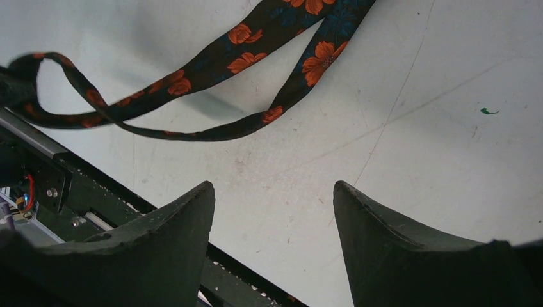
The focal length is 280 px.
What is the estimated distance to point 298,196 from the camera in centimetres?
28.4

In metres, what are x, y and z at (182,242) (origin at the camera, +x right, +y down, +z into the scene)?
(-0.033, 0.032, 0.100)

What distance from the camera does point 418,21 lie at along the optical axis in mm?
229

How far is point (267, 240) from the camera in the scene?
30.3cm

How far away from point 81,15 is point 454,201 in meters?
0.467

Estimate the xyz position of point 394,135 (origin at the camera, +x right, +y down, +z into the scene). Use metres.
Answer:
(0.109, -0.017, 0.247)

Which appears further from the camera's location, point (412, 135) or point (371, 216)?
point (412, 135)

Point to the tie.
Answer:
(256, 48)

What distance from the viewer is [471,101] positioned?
0.735ft

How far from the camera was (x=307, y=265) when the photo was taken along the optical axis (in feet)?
0.958

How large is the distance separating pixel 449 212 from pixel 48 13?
0.526m

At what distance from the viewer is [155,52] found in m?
0.316

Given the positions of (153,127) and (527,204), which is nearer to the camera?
(527,204)

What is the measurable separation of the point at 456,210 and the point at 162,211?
9.64 inches

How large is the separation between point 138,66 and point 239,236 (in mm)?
234

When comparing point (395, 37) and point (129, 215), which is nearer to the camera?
point (395, 37)

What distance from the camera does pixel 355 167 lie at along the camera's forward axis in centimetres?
26.2

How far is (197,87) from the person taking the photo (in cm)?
28.5
